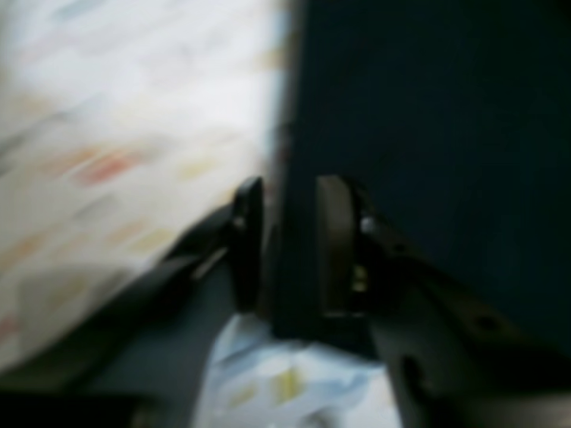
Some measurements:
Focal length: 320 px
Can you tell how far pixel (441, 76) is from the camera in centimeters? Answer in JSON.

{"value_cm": 15.8}

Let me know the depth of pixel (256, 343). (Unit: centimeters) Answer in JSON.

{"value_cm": 14.0}

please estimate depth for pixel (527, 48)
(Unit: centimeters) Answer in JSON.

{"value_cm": 16.2}

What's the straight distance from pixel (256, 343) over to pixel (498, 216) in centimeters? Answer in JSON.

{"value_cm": 12.6}

